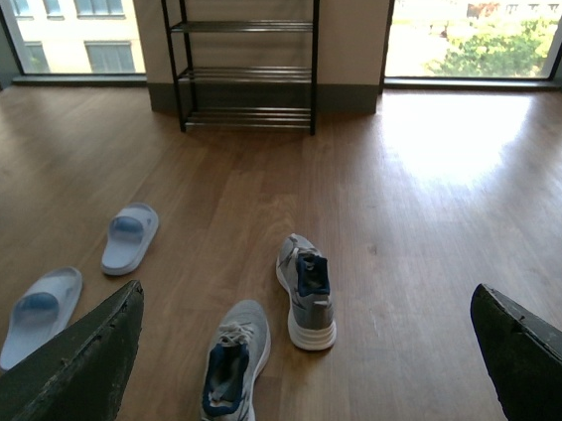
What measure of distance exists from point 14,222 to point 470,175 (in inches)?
49.97

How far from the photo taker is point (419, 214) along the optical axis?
101.0 centimetres

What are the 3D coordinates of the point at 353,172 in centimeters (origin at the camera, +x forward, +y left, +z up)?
(120.1, -22.1, 11.6)

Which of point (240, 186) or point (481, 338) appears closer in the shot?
point (481, 338)

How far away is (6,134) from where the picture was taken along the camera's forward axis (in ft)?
4.738

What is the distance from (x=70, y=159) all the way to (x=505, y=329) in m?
1.418

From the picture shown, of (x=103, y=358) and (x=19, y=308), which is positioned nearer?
(x=103, y=358)

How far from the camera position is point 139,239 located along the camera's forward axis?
88.1 cm

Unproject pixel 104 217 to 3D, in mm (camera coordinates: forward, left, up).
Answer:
(1008, 453, -19)

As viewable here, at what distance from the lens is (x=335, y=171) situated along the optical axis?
120.7 cm

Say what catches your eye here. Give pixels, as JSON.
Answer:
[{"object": "sneakers", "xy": [230, 364]}, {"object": "rack", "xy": [247, 46]}]

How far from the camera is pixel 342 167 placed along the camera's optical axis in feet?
4.044

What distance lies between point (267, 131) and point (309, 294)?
0.944m

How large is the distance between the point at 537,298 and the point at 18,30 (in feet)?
8.325

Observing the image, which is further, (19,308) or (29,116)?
(29,116)

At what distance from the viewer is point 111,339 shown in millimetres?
82

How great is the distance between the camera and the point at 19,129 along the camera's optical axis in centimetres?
147.8

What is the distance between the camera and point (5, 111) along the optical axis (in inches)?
64.74
